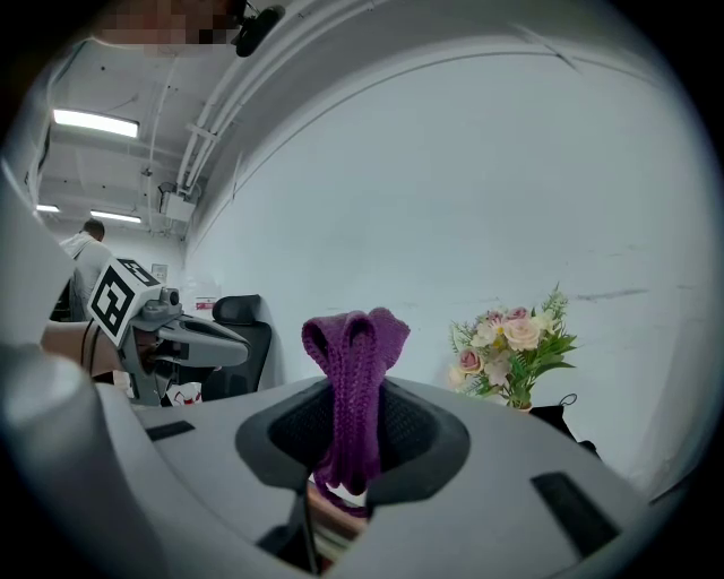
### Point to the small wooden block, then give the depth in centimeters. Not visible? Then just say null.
null

### Please compute the straight-line distance between point (449, 305) and the cloth near (352, 350). I need it in centimeters. Answer in a sentence. Not visible? Then just say null.
A string stretched from point (449, 305) to the cloth near (352, 350) would measure 37.6 centimeters.

### Straight-line distance, point (316, 244) to point (507, 210) (centimeters)? Answer in a sentence.
Point (316, 244) and point (507, 210) are 62.4 centimeters apart.

